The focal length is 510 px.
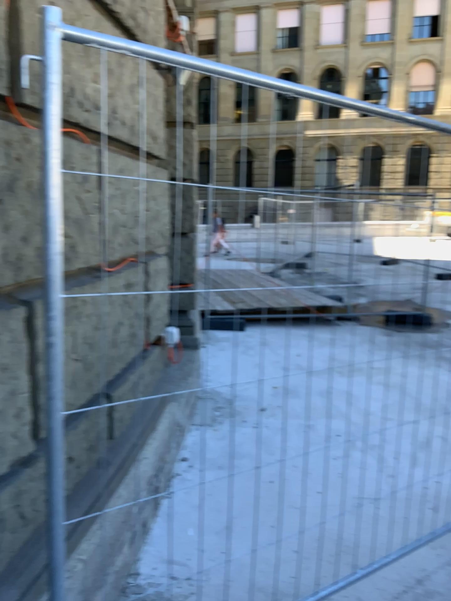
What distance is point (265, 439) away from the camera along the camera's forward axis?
3725 mm

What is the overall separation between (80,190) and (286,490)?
219cm

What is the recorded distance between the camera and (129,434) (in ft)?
8.29

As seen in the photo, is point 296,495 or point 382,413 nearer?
point 296,495

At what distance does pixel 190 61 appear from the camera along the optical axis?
4.31 feet

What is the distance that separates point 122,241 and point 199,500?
1.57 m

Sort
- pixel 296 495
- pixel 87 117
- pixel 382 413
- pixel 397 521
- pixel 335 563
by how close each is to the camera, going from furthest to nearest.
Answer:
pixel 382 413 > pixel 296 495 > pixel 397 521 > pixel 335 563 > pixel 87 117

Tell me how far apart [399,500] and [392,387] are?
1.86 m

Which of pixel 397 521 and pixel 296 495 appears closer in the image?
pixel 397 521

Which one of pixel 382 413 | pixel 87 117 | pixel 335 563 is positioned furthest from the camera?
pixel 382 413

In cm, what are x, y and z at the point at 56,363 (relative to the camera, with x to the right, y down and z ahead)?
(-40, 15, 120)

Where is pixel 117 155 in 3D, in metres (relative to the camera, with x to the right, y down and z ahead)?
(-0.48, -0.64, 2.25)

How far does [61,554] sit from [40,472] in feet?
1.14

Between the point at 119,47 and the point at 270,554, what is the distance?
7.68ft

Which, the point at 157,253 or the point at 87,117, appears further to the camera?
the point at 157,253

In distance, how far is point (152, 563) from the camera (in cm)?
238

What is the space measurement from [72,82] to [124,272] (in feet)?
2.93

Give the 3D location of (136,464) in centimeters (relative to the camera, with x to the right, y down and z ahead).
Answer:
(-45, 82, 250)

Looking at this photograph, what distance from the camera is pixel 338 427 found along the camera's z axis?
3.94 meters

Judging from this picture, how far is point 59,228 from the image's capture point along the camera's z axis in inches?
46.4

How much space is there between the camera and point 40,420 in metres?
1.60

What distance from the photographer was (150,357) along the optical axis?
2.81 m

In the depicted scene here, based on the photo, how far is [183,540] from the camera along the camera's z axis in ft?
8.44
